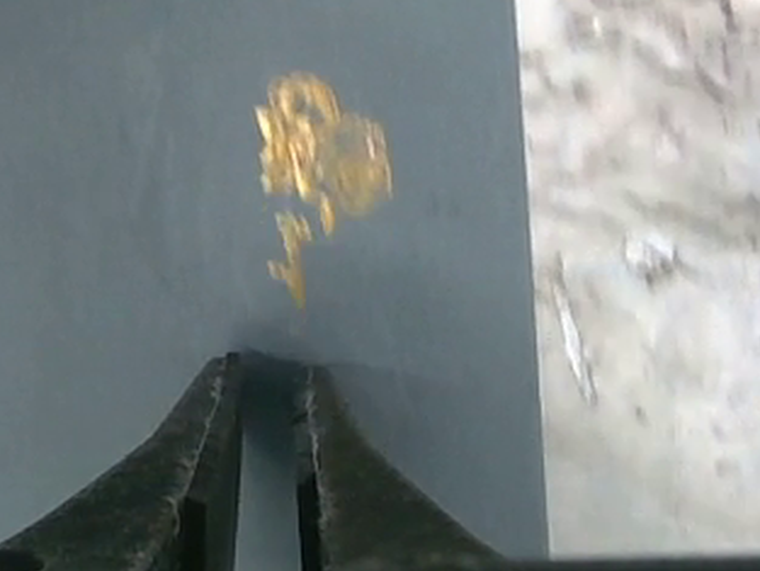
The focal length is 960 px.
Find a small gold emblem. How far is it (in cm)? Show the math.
Location: (319, 166)
Edge pixels: (266, 191), (390, 181)
Size in the image = √((390 - 266)² + (191 - 181)²) = 124 px
Physical size ≈ 1.9 cm
Distance from the camera = focal length × physical size / size in the image = 960 × 1.9 / 124 = 14.7 cm
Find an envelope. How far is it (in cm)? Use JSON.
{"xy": [112, 42], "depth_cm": 14.1}
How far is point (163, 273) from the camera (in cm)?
15.1
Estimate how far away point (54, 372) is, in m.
0.16
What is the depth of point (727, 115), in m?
0.14
